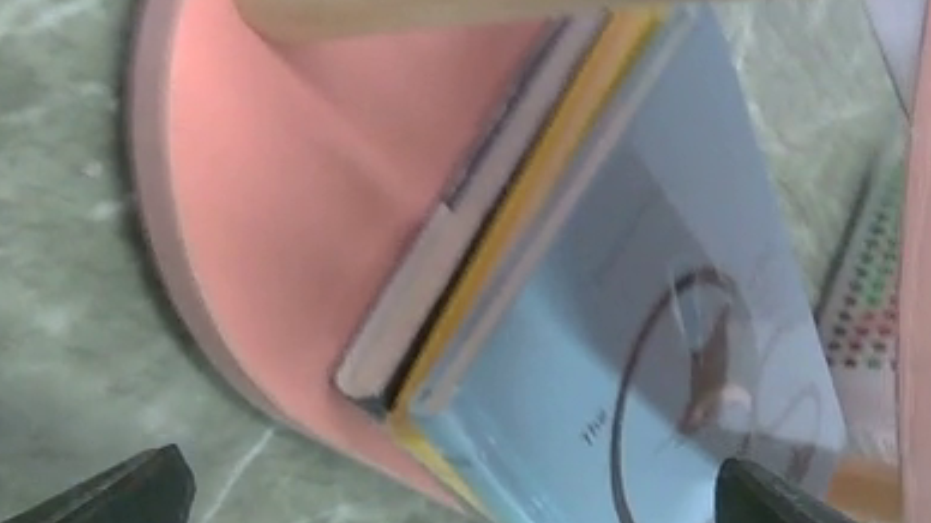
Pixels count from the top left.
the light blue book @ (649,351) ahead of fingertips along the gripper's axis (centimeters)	9
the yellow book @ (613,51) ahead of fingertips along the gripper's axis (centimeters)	15
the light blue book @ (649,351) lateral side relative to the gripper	right
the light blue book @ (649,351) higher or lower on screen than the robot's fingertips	higher
